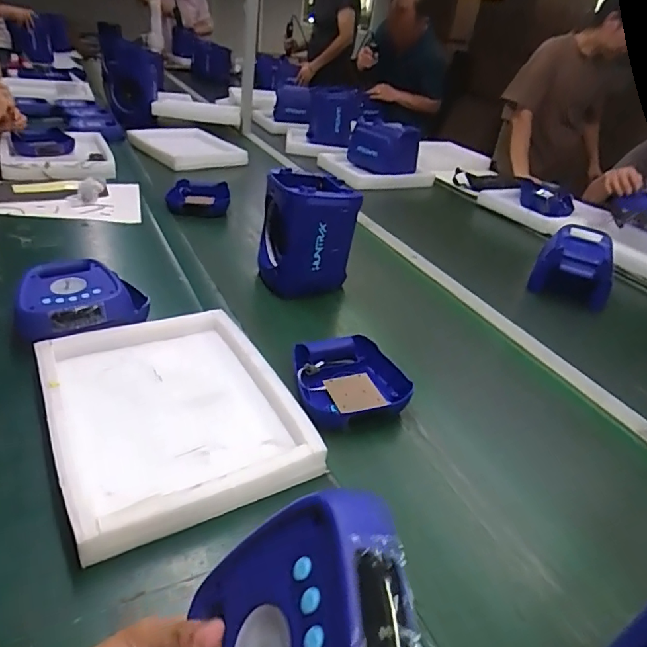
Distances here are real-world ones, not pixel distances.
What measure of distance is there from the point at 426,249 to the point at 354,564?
1.716 meters

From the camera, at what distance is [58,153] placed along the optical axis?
146.5cm

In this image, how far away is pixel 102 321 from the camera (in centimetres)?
74.7

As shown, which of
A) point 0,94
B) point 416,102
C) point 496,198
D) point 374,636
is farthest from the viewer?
point 416,102

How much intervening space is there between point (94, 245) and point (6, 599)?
2.578 feet

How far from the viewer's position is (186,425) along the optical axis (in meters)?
0.640

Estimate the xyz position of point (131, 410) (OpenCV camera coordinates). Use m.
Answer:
(-0.251, 0.114, 0.648)

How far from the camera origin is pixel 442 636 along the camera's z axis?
53.8cm

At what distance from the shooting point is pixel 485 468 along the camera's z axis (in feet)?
3.186

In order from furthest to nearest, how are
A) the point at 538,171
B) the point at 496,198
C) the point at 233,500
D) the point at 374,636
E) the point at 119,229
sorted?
the point at 538,171
the point at 496,198
the point at 119,229
the point at 233,500
the point at 374,636

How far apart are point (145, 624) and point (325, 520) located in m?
0.156

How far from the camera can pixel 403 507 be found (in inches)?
25.20

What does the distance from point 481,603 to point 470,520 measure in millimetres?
90

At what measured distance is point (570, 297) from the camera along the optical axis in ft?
3.943

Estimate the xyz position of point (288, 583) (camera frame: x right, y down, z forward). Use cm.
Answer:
(-2.0, 14.4, 27.3)

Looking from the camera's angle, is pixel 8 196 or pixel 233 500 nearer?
pixel 233 500

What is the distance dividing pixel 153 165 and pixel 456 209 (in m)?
1.082

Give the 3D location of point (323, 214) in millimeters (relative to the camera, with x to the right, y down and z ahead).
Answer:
(-1, -209, 946)

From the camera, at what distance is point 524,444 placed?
37.51 inches

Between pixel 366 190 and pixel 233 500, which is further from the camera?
pixel 366 190

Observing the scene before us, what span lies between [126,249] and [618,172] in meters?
1.439

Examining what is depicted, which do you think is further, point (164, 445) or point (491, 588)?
point (164, 445)

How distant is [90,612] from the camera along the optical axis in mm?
453
